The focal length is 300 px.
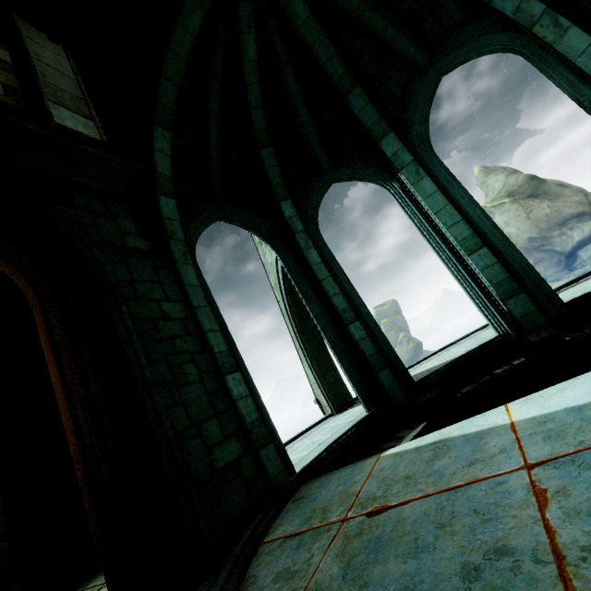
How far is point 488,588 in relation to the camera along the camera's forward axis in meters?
1.38

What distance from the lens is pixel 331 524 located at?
279 centimetres

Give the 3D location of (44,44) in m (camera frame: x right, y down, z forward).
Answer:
(-4.38, -4.38, 5.16)

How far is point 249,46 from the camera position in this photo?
6.00 meters

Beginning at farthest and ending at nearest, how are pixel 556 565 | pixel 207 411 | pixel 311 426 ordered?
pixel 311 426, pixel 207 411, pixel 556 565

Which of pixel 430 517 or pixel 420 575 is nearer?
pixel 420 575

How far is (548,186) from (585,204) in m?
5.07

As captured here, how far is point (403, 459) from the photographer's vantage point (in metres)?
3.35

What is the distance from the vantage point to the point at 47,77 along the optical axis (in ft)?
15.5

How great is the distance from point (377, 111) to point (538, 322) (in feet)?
19.3

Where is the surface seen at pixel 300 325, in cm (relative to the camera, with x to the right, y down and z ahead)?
(16, 94, 928)

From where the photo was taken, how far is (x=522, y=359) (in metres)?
6.30

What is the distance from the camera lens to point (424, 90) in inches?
272

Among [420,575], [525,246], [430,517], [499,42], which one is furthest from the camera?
[525,246]

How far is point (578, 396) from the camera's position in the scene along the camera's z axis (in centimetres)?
258

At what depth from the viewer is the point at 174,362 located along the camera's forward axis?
4082 millimetres

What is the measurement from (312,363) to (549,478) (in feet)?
25.5

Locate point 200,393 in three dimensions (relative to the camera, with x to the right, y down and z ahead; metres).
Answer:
(-1.32, 1.37, 4.12)

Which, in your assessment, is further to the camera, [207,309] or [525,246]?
[525,246]

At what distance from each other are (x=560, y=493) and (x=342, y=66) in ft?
26.5

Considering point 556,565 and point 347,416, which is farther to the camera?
point 347,416

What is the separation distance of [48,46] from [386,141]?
6905mm

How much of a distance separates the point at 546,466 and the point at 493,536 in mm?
665
